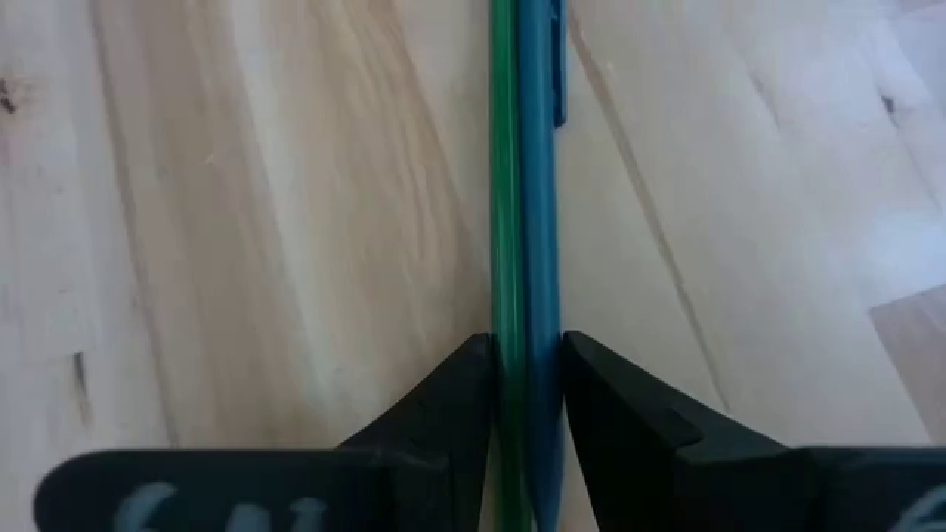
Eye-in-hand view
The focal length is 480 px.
**Which is nearer to the fingers' tips: the green pencil or the teal-blue pen?**
The green pencil

